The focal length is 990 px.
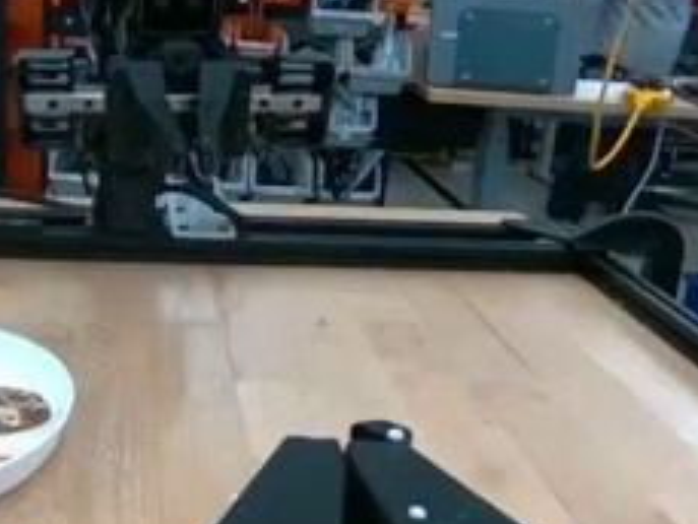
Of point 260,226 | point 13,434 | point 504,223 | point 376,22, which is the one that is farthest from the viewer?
point 376,22

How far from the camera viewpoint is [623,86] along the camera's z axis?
2550 mm

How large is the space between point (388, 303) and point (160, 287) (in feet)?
0.538

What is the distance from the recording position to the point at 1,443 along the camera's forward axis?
0.430 m

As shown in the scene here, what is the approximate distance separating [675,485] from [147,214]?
1.408 ft

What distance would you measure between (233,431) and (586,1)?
207.1 cm

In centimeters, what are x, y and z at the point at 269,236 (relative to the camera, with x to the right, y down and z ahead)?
(-6.6, -2.0, 78.9)

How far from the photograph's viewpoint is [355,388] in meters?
0.570

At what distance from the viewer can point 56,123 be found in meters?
0.569

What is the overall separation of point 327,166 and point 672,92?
88.5 cm

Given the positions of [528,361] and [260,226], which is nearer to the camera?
[528,361]

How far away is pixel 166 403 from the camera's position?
0.525m

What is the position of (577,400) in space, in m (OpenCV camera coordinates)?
(0.131, 0.081, 0.591)

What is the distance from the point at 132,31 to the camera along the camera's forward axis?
0.567m

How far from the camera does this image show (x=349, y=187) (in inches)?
97.79

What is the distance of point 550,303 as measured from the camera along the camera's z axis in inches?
29.57

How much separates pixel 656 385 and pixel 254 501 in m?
0.580

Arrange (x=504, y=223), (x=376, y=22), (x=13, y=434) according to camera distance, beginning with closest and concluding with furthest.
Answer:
(x=13, y=434) → (x=504, y=223) → (x=376, y=22)

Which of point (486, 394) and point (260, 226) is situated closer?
point (486, 394)

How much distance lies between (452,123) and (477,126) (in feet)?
0.237

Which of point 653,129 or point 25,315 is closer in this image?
point 25,315

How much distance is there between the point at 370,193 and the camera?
251.8cm

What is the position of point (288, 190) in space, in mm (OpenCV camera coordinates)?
(-159, -177, 2460)
